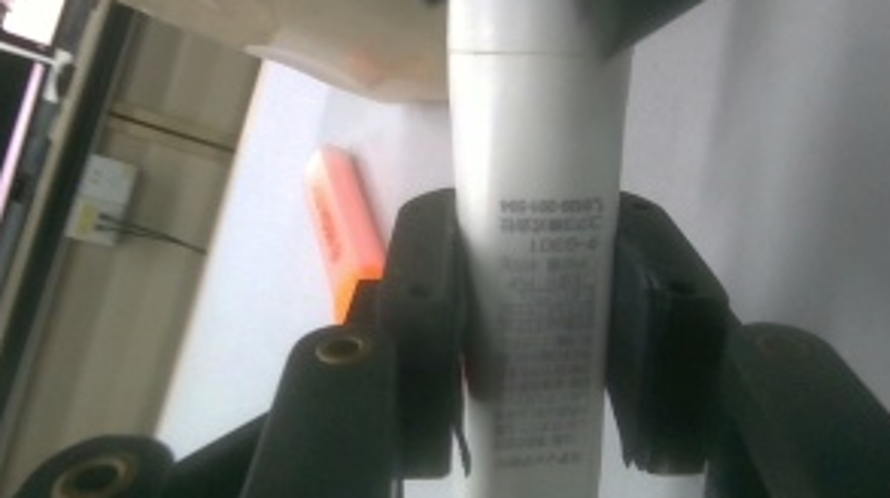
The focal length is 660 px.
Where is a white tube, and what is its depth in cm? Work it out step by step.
Location: (536, 89)
Edge pixels: (460, 220), (615, 215)
Size in the image = sqrt((615 - 460)^2 + (220 - 215)^2) = 155 px
True size ≈ 2.0 cm
Distance from the camera = focal length * true size / size in the image = 660 * 2.0 / 155 = 8.5 cm
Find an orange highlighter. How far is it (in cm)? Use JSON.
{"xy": [350, 247], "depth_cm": 23.5}
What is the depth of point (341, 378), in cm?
6.6
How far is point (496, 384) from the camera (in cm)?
8.8
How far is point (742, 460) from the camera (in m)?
0.069
